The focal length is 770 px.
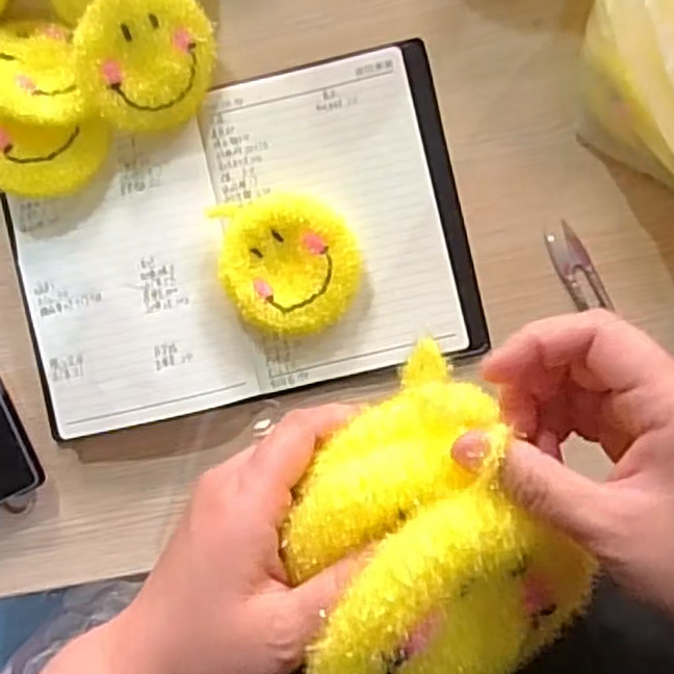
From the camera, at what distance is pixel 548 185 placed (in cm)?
62.4

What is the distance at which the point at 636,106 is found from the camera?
0.539 meters

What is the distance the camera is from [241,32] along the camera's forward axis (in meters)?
0.614

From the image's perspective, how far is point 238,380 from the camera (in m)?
0.628

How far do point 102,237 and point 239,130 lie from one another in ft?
0.463

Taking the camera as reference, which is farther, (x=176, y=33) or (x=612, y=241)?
(x=612, y=241)

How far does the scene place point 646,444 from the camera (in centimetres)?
26.7

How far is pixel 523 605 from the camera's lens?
1.012 feet

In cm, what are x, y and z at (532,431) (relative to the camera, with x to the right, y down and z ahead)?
(7.2, 3.5, 30.0)

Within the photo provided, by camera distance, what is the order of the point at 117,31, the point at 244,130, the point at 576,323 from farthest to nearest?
the point at 244,130, the point at 117,31, the point at 576,323

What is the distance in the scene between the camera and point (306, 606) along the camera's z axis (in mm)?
283

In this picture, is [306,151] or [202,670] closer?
[202,670]

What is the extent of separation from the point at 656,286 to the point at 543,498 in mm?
416

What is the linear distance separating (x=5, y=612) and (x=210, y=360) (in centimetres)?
108.8

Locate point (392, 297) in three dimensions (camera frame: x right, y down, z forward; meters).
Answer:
(0.044, -0.032, 0.627)

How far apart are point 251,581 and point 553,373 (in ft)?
0.439

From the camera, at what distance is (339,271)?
0.603 m

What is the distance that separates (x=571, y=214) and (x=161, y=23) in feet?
1.156

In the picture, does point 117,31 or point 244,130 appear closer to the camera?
point 117,31

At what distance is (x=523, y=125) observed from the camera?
61.9 cm

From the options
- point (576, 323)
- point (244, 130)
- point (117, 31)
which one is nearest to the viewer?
point (576, 323)

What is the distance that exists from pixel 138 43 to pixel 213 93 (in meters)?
0.071

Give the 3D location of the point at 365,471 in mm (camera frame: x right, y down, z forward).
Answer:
(10, 47, 280)
